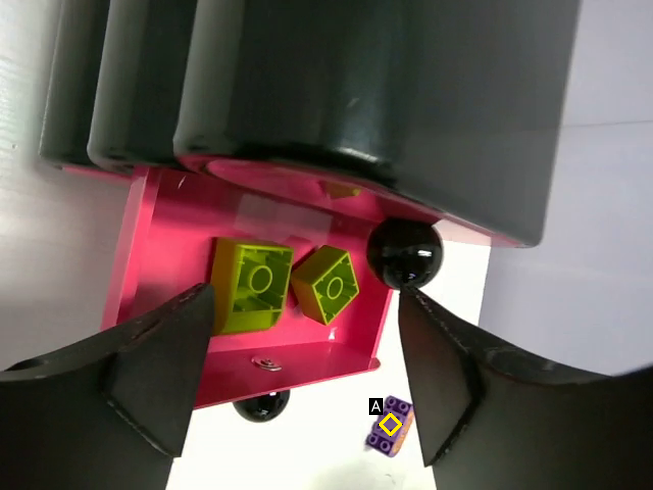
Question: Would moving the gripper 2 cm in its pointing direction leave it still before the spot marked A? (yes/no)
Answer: yes

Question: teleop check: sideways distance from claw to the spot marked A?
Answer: 8.7 cm right

